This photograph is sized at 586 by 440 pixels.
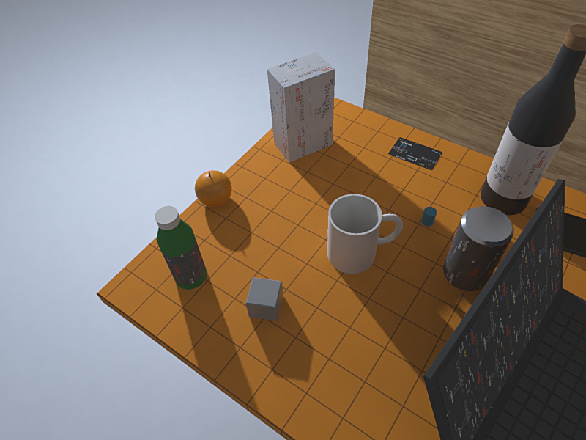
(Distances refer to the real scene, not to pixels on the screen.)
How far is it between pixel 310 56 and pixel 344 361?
0.493 m

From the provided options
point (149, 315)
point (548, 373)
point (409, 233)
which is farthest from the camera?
point (409, 233)

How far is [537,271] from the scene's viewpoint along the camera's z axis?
1.845 feet

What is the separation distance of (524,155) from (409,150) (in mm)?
234

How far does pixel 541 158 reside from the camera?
2.179 ft

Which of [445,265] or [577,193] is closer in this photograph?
[445,265]

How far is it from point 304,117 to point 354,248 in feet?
0.879

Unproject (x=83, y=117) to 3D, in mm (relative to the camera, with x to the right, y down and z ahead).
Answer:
(-1086, -531, 2418)

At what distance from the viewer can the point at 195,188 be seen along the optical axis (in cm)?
77.4

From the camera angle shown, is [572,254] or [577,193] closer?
[572,254]

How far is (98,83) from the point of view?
8.523 ft

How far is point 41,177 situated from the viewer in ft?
7.085

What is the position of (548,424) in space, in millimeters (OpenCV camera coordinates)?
(304, 243, 553)

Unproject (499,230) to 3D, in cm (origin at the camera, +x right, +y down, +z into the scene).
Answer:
(26.5, 1.4, 59.7)

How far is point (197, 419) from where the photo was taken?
146.1 centimetres

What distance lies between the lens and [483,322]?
0.473 meters

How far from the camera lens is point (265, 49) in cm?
274.2

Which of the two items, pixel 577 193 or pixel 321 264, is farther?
pixel 577 193

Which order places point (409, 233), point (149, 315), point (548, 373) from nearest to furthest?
point (548, 373), point (149, 315), point (409, 233)

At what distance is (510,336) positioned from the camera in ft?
1.803

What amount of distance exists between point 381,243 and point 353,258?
62mm

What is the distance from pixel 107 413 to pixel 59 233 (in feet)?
2.701

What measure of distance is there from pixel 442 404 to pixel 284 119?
1.677ft
